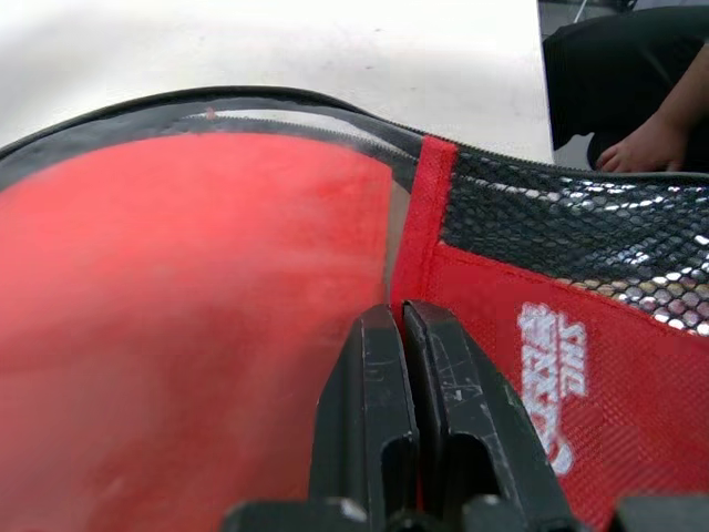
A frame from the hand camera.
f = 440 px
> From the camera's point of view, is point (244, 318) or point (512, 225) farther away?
Point (512, 225)
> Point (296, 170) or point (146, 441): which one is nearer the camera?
Point (146, 441)
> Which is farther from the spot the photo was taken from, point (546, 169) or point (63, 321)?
Point (546, 169)
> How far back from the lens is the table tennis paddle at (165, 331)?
0.102 m
